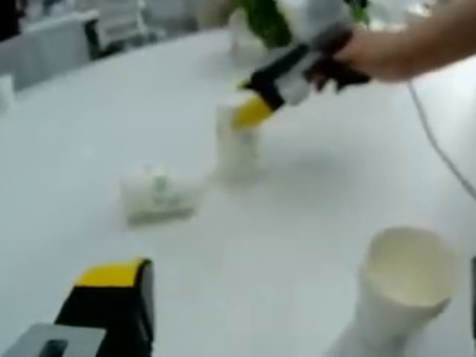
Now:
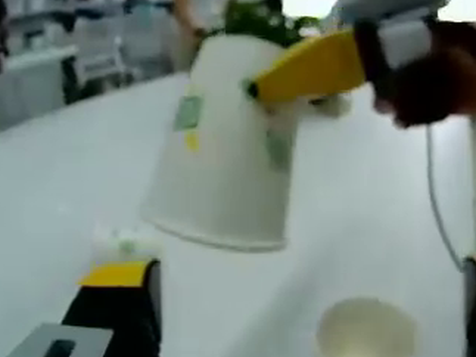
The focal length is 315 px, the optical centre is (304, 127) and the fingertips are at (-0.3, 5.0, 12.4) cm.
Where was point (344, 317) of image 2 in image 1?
[389, 244]
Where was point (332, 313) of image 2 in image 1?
[378, 240]
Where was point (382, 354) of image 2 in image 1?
[426, 282]
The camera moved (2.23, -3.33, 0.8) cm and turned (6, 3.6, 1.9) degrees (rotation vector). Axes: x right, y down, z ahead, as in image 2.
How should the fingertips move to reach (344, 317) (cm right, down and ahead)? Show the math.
Match in image 1: (389, 244)
Lens distortion: too large to triangulate
Depth by eye ≈ 19.8 cm
Right of the camera ≈ 2.9 cm
Down from the camera ≈ 13.8 cm
From the fingertips = (right, down, depth) - fingertips = (2.9, 13.8, 19.8) - (-0.3, 5.0, 12.4) = (3.2, 8.8, 7.4) cm
Between the fingers? no
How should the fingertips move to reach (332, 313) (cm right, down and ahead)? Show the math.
Match in image 1: (378, 240)
Lens distortion: too large to triangulate
Depth by eye ≈ 20.0 cm
Right of the camera ≈ 2.0 cm
Down from the camera ≈ 13.5 cm
From the fingertips = (right, down, depth) - fingertips = (2.0, 13.5, 20.0) - (-0.3, 5.0, 12.4) = (2.3, 8.5, 7.6) cm
Between the fingers? no
